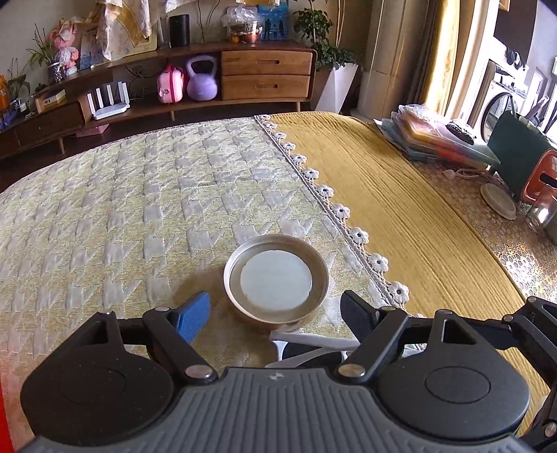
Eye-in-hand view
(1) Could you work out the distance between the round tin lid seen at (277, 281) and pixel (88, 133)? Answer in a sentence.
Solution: That's roughly 70.0 inches.
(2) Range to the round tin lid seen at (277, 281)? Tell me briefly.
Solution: Approximately 7.3 inches.
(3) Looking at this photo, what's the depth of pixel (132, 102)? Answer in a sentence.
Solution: The camera is 50.8 inches from pixel (132, 102).
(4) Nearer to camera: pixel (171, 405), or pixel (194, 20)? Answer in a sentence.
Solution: The closer one is pixel (171, 405).
